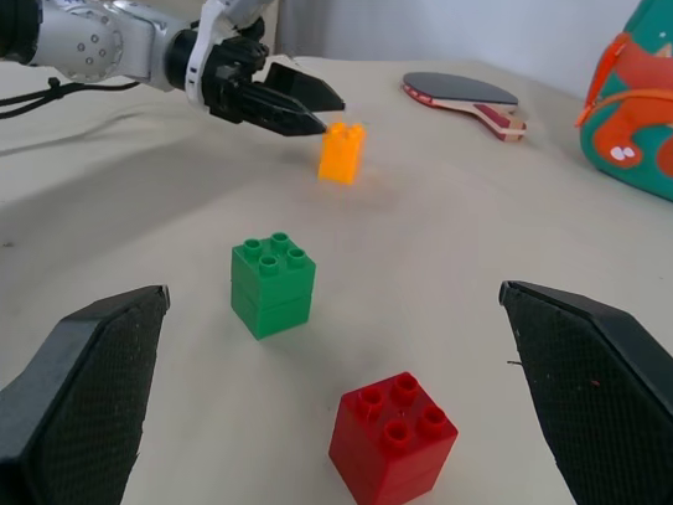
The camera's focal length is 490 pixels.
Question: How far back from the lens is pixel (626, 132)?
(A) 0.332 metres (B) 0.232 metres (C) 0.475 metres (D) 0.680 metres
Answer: C

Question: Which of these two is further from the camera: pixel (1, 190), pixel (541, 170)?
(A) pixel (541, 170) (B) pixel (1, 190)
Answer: A

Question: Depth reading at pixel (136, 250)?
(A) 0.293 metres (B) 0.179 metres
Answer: A

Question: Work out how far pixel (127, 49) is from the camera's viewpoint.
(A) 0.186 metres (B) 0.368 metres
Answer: B

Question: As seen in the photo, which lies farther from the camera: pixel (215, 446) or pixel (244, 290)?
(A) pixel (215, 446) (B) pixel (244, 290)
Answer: B

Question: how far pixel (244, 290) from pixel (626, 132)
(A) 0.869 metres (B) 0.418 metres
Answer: B

